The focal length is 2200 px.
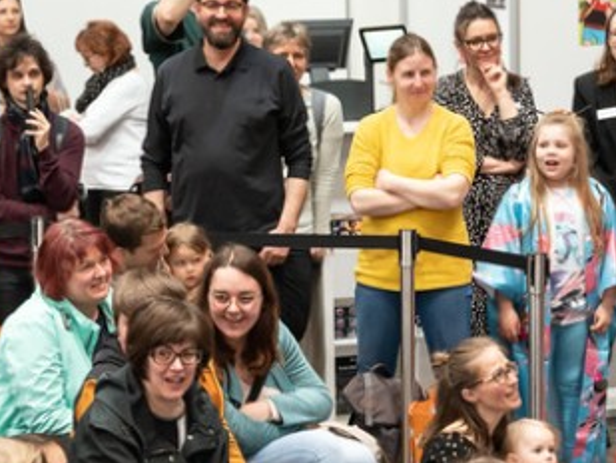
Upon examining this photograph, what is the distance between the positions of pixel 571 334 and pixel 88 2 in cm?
340

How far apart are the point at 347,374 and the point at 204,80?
71.1 inches

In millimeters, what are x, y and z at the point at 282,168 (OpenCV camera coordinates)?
(-76, -182, 6371)

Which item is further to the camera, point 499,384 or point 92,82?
point 92,82

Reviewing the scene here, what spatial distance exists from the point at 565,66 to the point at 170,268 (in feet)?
11.9

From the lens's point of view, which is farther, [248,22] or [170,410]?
[248,22]

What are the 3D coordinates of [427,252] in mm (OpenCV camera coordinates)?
(342, 60, 6315)

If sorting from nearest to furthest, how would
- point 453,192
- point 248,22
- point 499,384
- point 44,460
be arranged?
point 44,460, point 499,384, point 453,192, point 248,22

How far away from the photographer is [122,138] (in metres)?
6.94

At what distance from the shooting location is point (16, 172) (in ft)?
21.8

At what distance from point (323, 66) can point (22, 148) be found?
7.81ft

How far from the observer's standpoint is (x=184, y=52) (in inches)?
246

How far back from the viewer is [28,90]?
6.66 metres

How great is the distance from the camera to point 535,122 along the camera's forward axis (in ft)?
22.4

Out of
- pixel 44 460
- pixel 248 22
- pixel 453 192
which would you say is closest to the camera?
pixel 44 460

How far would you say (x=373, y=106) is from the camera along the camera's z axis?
8768 mm

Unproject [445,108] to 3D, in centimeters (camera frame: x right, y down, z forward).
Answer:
(41, -37, 666)

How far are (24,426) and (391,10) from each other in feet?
14.7

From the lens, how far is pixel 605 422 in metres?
6.79

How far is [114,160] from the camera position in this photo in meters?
6.96

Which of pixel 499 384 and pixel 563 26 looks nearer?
pixel 499 384

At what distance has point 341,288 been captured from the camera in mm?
8279

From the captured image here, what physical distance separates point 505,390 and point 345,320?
276 cm
